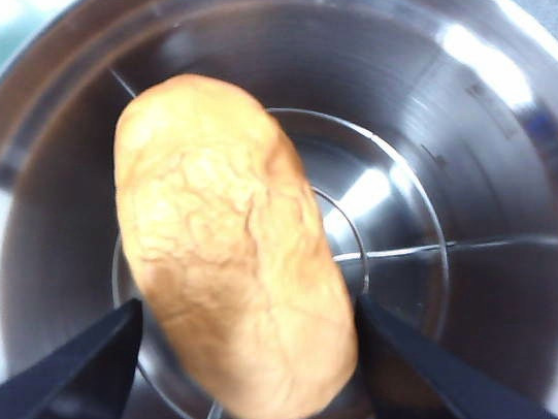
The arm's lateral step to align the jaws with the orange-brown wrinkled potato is 3 mm left.
